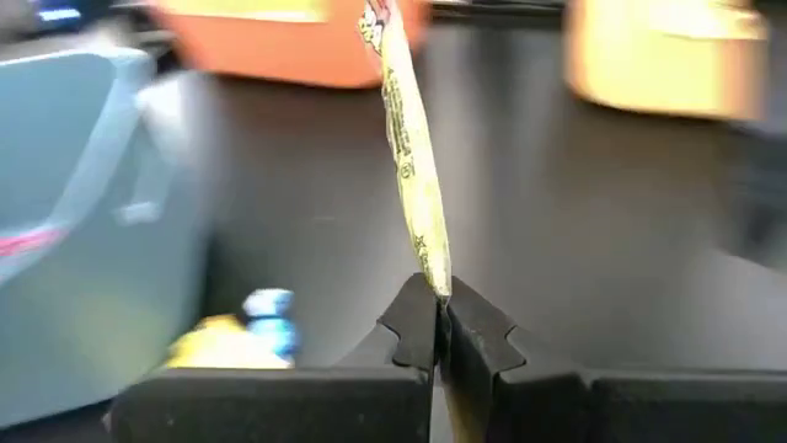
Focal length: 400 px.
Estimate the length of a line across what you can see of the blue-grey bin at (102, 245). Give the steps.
Actual size ~ 19.4 cm
Edge pixels: (102, 53), (102, 399)
Size in the image = 399 - 53 = 346 px
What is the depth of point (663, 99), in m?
0.326
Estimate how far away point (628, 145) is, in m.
0.323
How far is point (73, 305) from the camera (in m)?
0.165
